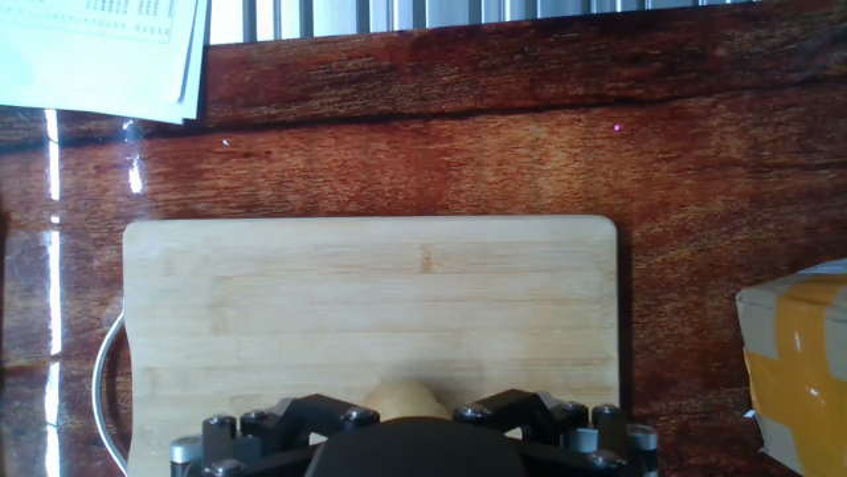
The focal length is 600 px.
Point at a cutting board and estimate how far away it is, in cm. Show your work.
Pixel: (286, 306)
Edge pixels: (131, 349), (615, 337)
Size in pixels = √((615 - 131)² + (349 - 337)²) = 484 px
Real size ≈ 32.8 cm
Depth = focal length · real size / size in pixels = 600 · 32.8 / 484 = 40.7 cm
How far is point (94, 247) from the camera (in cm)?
42.0
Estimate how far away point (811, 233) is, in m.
0.43
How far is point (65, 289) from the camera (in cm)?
42.0
